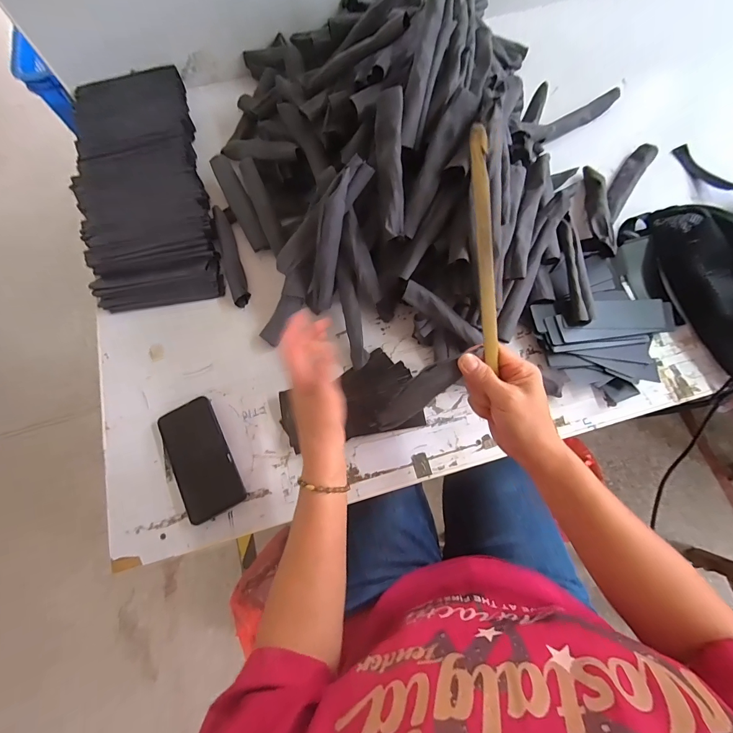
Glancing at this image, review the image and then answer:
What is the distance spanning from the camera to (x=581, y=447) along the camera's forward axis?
106.0 centimetres

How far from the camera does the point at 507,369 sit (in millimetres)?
360

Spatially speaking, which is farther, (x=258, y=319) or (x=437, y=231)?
(x=258, y=319)

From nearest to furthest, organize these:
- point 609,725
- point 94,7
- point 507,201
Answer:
point 609,725, point 507,201, point 94,7

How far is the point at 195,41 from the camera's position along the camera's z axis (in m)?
0.688

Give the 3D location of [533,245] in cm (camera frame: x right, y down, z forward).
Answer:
(23.8, -17.3, 50.3)

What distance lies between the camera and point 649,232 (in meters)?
0.571

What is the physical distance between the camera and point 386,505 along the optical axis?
526 mm

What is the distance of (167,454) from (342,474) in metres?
0.290

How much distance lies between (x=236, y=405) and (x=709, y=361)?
0.709 metres

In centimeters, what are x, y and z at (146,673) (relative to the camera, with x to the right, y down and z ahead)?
(-68.2, 95.1, 109.6)

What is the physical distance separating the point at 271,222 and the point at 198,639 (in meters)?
1.206

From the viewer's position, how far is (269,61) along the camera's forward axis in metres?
0.645

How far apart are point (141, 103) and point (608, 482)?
161.3cm

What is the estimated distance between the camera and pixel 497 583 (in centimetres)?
39.8

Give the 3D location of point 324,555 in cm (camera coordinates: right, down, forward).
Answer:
(-4.2, 18.9, 35.3)

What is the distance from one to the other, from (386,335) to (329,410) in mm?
227

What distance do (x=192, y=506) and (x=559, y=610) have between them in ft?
1.430

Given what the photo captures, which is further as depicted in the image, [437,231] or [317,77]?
[317,77]

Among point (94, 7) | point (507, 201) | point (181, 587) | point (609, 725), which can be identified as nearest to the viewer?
point (609, 725)

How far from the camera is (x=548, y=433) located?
342 millimetres

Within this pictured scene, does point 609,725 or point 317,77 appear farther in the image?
point 317,77

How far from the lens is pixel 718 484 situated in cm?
116.7
